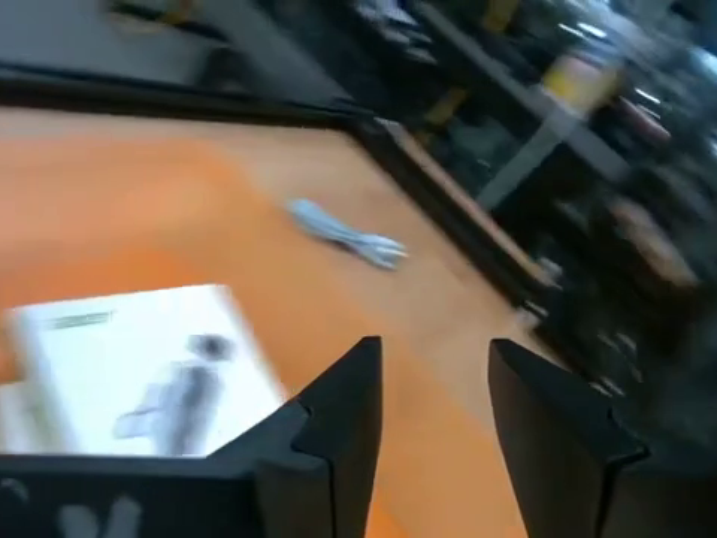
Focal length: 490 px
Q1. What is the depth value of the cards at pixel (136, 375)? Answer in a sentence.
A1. The cards at pixel (136, 375) sits about 177 millimetres away.

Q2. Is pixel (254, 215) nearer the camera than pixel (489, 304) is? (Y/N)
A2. Y

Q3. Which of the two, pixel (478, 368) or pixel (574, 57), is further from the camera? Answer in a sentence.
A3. Pixel (574, 57), it's more distant.

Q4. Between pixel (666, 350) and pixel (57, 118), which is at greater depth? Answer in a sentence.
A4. That's pixel (57, 118).

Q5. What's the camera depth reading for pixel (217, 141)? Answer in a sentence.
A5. Its depth is about 399 millimetres.

